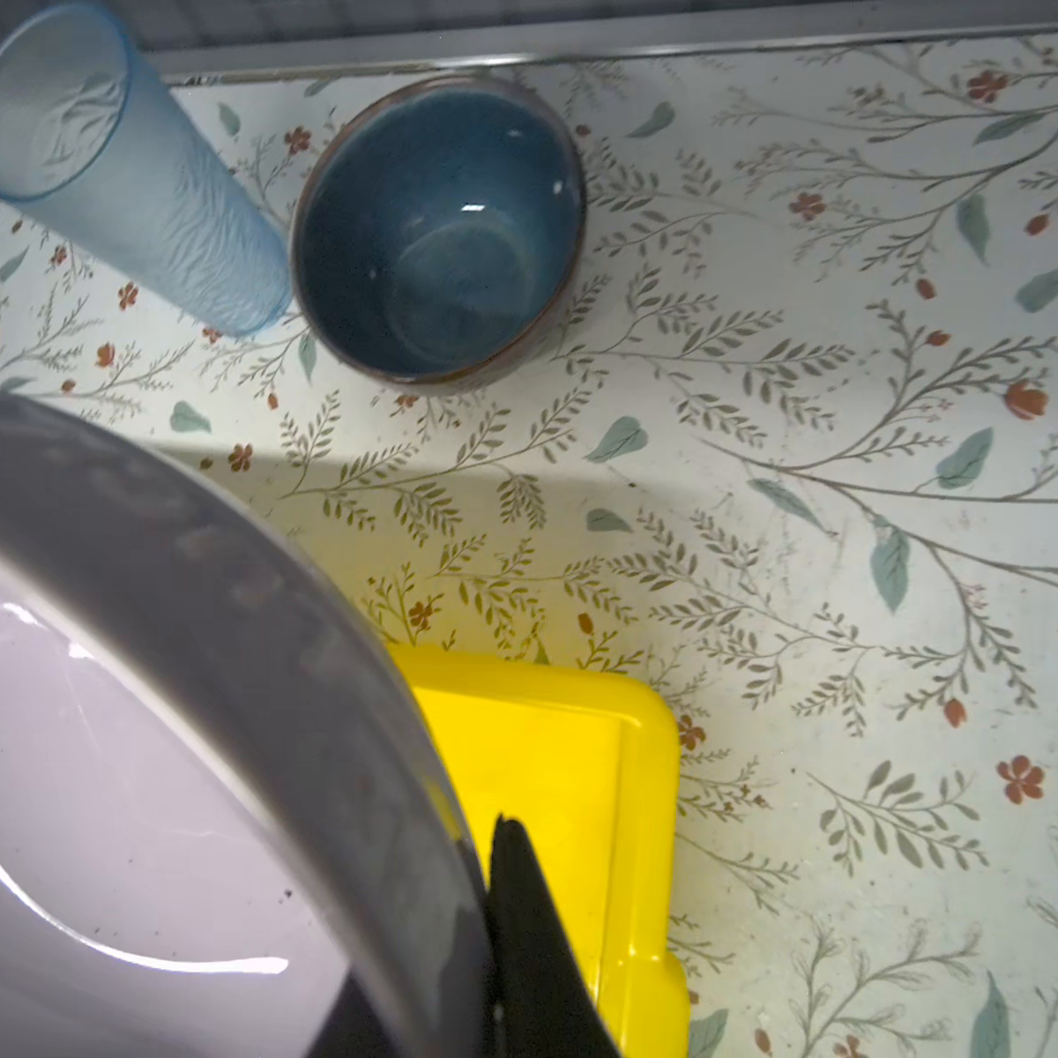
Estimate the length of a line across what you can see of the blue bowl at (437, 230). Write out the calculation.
Actual size ≈ 14.2 cm
Opposite edges: (328, 348), (552, 110)
Size in pixels = √((552 - 328)² + (348 - 110)²) = 327 px
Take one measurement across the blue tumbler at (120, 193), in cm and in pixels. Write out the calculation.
Actual size ≈ 7.3 cm
Opposite edges: (63, 237), (200, 133)
Size in pixels = √((200 - 63)² + (237 - 133)²) = 172 px
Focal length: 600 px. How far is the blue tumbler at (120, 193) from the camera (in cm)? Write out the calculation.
Distance = focal length · actual size / size in pixels = 600 · 7.3 / 172 = 25.5 cm
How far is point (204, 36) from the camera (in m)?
0.43
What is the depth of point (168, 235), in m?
0.27
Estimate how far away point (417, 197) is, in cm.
32.8
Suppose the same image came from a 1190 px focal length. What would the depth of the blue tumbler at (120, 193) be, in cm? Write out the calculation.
Distance = focal length · actual size / size in pixels = 1190 · 7.3 / 172 = 50.5 cm
